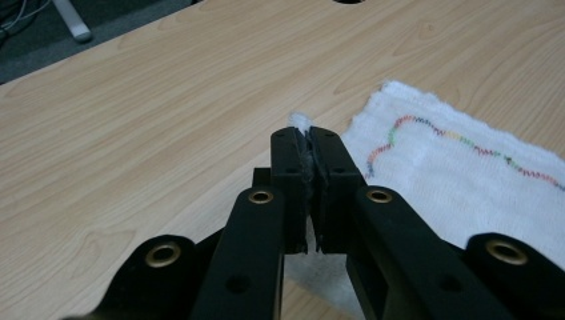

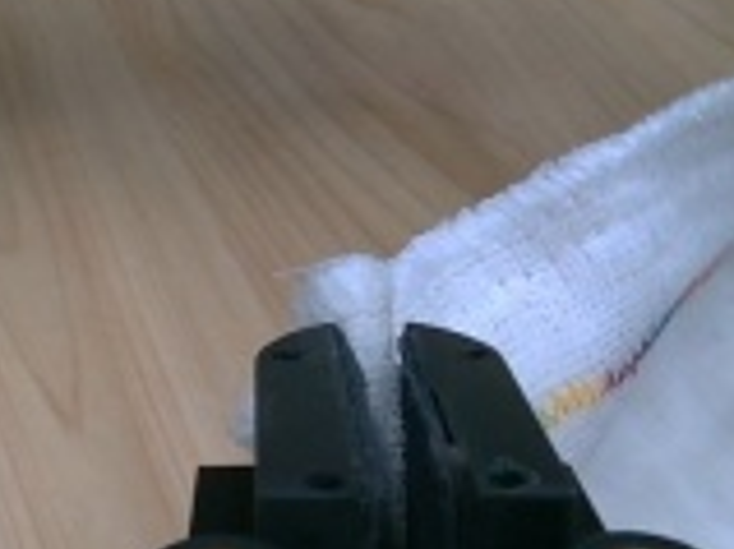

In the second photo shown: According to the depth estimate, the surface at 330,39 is 29 centimetres from the camera.
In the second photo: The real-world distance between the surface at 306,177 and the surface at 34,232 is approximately 7 centimetres.
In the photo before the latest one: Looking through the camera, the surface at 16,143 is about 20 centimetres away.
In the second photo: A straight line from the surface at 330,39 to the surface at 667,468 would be 15 centimetres long.
